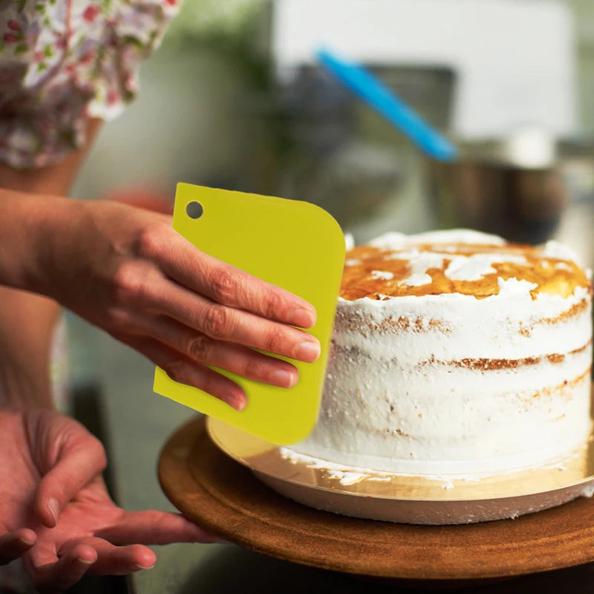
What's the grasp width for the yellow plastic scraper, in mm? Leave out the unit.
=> 102
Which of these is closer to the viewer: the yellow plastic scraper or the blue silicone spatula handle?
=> yellow plastic scraper
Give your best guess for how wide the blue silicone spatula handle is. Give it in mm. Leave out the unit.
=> 22
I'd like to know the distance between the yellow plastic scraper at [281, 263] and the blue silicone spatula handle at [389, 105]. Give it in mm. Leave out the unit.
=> 526
